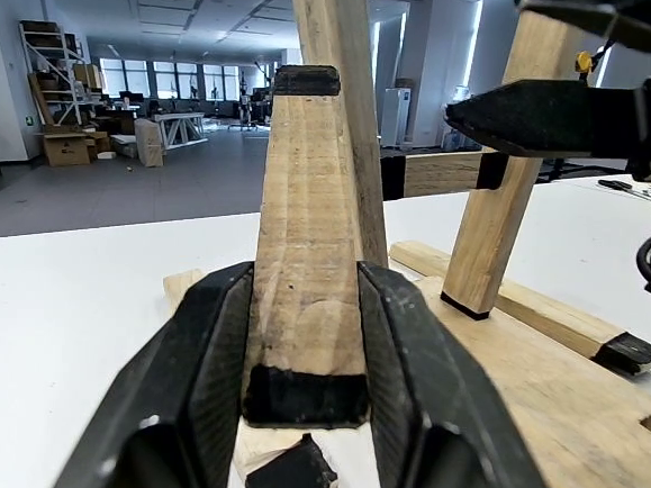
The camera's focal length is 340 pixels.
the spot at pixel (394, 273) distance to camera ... 3.5 inches
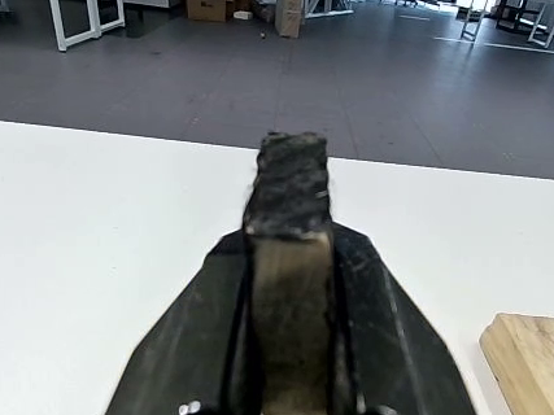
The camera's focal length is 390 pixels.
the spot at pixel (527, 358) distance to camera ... 7.1 inches
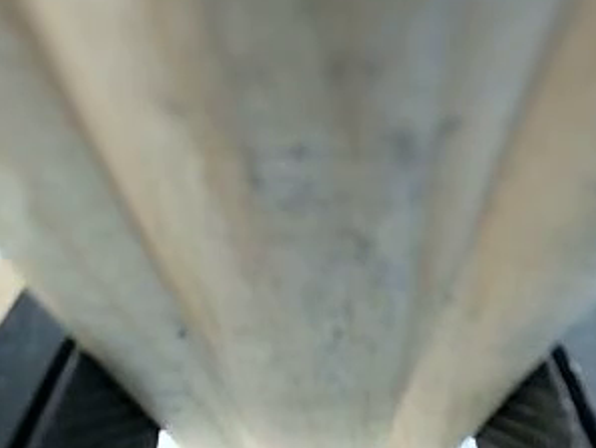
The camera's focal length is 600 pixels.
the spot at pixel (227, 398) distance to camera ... 2.8 inches
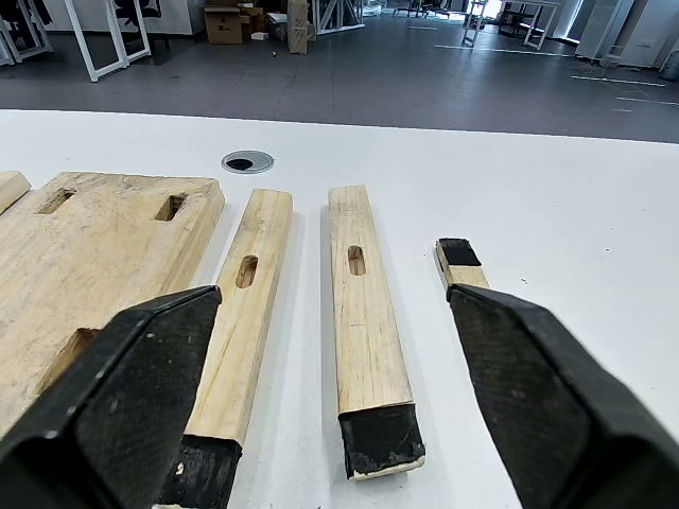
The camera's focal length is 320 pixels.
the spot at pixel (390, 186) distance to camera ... 13.8 inches
